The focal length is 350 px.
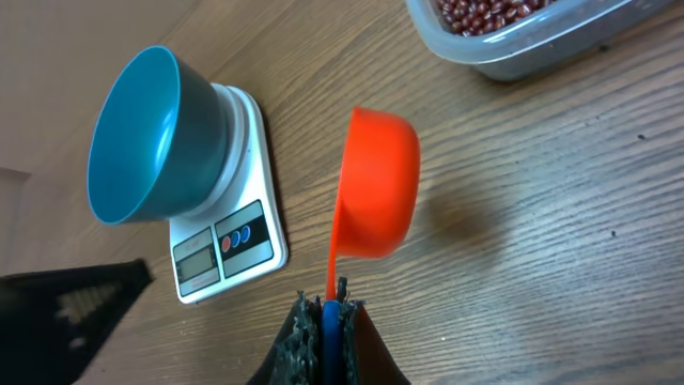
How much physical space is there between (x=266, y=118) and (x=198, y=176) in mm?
104

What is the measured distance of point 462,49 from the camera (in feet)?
0.57

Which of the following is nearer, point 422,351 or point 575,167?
point 575,167

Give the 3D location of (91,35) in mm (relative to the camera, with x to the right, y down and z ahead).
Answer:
(-389, -244, 540)

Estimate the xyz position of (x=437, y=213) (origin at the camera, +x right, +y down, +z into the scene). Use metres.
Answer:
(0.068, 0.015, 0.238)

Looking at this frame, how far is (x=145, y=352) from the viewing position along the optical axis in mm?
405

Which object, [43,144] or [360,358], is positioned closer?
[360,358]

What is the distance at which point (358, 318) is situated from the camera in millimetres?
79

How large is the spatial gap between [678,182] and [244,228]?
298 mm

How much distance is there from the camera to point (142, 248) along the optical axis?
0.46 m

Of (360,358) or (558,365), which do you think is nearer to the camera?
(360,358)

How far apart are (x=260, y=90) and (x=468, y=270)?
284 millimetres

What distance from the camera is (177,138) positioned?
0.26m

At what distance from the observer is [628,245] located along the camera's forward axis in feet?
0.58

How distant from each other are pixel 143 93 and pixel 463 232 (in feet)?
1.14

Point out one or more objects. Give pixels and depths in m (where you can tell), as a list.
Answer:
- red-brown beans (482,11)
- clear plastic tub (534,48)
- orange scoop (376,183): 0.123 m
- blue bowl (144,135): 0.386 m
- white scale (231,241): 0.327 m

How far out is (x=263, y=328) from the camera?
308 millimetres

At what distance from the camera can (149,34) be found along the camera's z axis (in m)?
0.56
